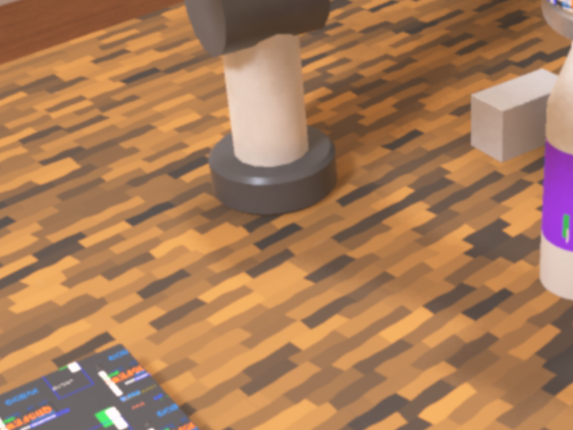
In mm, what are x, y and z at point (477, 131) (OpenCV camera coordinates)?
(164, -72, 973)

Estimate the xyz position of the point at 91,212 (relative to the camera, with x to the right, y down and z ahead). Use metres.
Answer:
(-0.157, -0.002, 0.943)

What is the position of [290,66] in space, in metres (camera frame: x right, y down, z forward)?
(0.003, -0.113, 0.878)

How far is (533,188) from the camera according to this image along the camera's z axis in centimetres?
91.7

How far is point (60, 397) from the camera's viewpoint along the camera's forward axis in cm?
70.8

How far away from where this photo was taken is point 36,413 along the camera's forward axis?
69.7 centimetres

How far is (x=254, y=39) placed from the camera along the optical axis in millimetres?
849

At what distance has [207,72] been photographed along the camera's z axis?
3.812 feet

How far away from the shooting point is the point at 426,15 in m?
1.248

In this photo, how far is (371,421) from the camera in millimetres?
698

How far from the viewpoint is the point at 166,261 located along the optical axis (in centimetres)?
87.2

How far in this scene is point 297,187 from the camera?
901 mm

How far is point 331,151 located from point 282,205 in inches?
2.50
